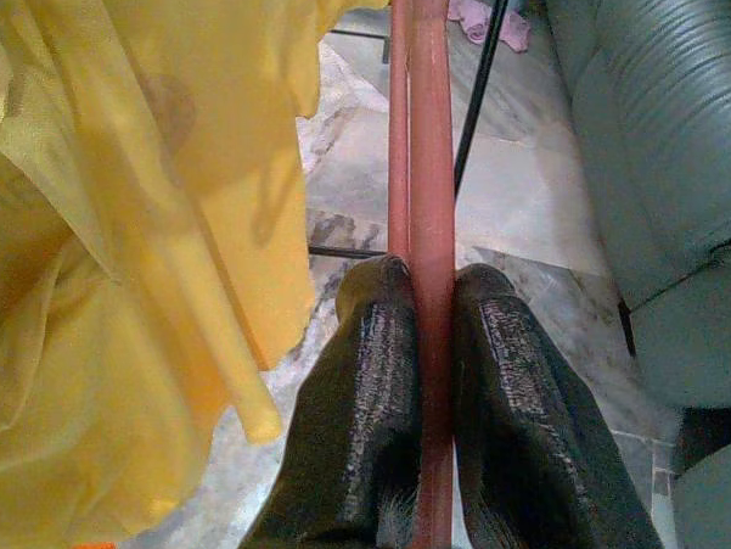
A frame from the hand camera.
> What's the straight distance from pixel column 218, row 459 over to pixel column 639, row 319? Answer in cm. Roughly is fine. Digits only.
68
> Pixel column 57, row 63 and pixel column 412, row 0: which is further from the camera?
pixel column 57, row 63
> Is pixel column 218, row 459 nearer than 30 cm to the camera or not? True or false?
false
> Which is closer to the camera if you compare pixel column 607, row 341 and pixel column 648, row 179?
pixel column 648, row 179
